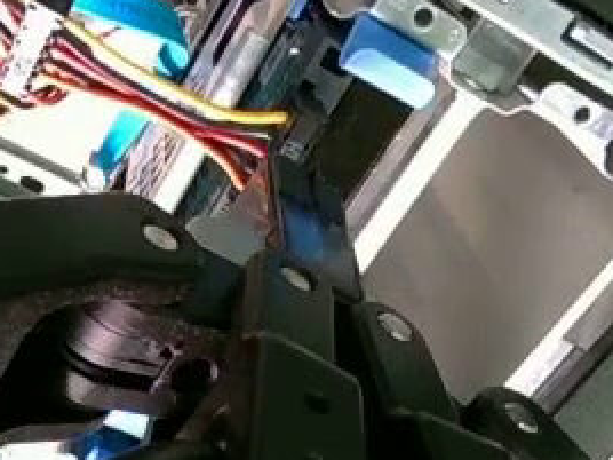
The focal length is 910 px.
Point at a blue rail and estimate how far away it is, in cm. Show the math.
Position in the image: (380, 44)
Endpoints: (346, 37), (434, 86)
Span in pixels = sqrt((434 - 346)^2 + (86 - 37)^2) = 101 px
Real span ≈ 1.7 cm
Depth = focal length * real span / span in pixels = 910 * 1.7 / 101 = 15.3 cm
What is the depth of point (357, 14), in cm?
15.6
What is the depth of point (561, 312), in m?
0.177
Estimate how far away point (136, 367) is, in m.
0.113
